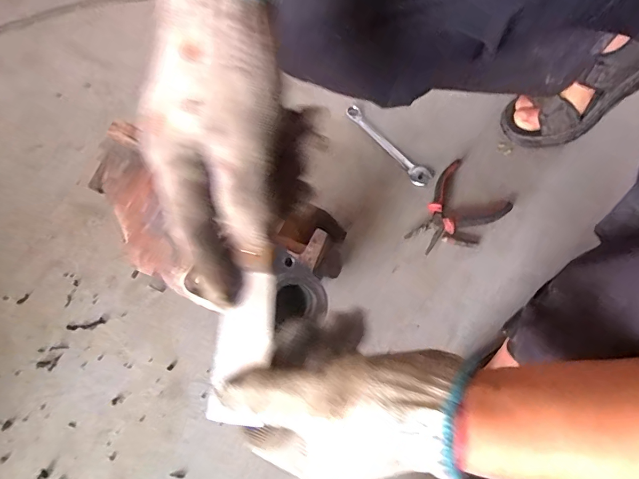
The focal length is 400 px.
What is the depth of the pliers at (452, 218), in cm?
54.4
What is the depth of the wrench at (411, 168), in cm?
60.6
